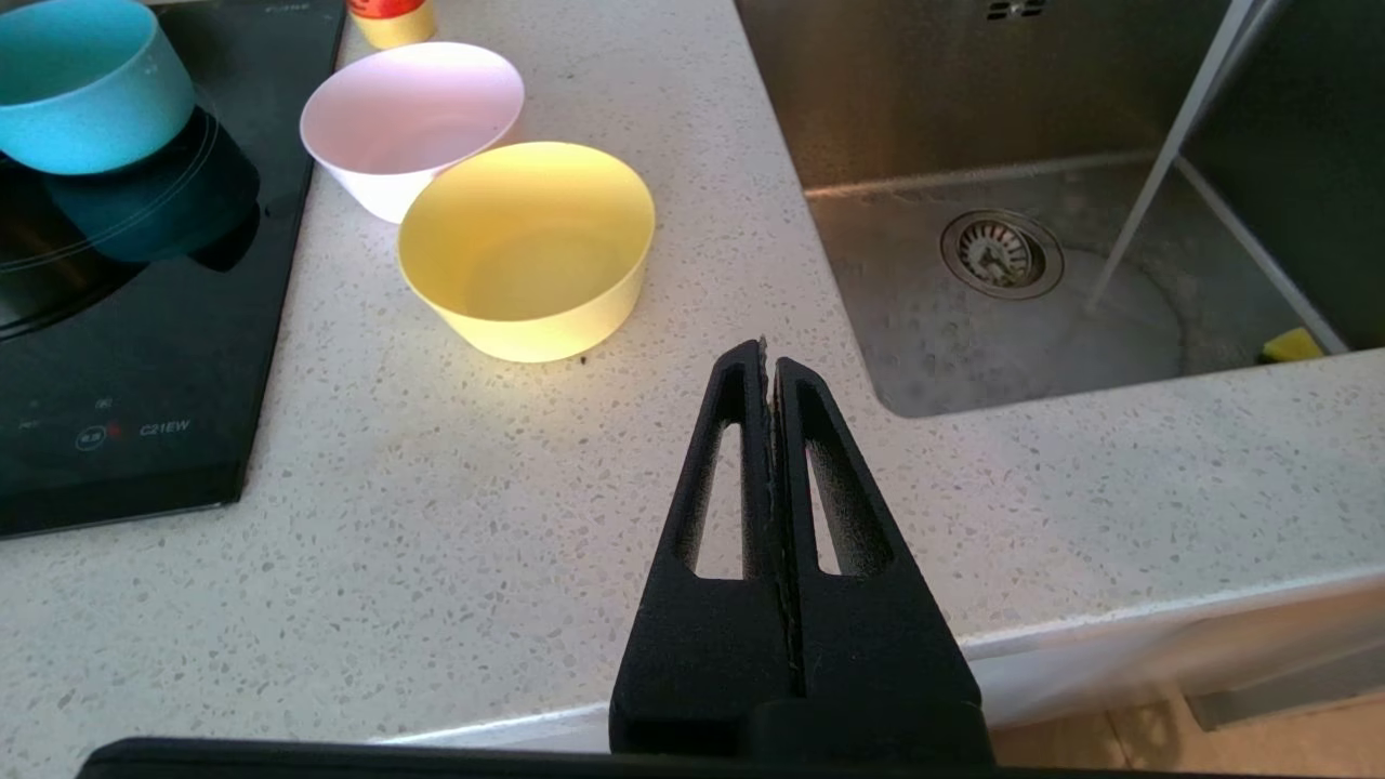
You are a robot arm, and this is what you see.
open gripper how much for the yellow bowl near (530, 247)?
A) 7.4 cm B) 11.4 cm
B
